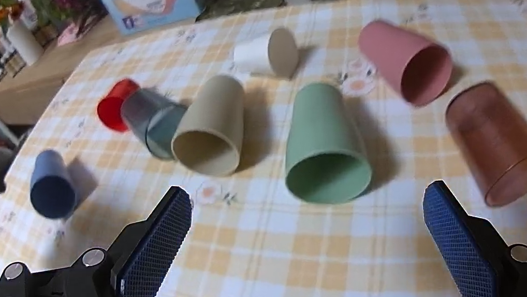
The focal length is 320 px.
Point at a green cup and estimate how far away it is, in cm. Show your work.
Pixel: (328, 168)
Opposite edges: (328, 85), (328, 203)
Apparent size = 203 − 85 = 118 px
Real size ≈ 11.2 cm
Depth = focal length × real size ÷ apparent size = 320 × 11.2 ÷ 118 = 30.4 cm
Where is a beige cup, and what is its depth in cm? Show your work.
Pixel: (207, 144)
Opposite edges: (203, 174), (215, 76)
Apparent size = √((215 − 203)² + (174 − 76)²) = 99 px
Real size ≈ 11.2 cm
Depth = focal length × real size ÷ apparent size = 320 × 11.2 ÷ 99 = 36.2 cm
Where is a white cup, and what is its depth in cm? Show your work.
Pixel: (273, 53)
Opposite edges: (236, 46), (298, 54)
Apparent size = √((298 − 236)² + (54 − 46)²) = 63 px
Real size ≈ 8.3 cm
Depth = focal length × real size ÷ apparent size = 320 × 8.3 ÷ 63 = 42.2 cm
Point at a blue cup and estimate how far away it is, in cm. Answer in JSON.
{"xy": [55, 198], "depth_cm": 34.8}
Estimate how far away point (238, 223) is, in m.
0.29
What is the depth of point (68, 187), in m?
0.35
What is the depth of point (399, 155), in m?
0.30
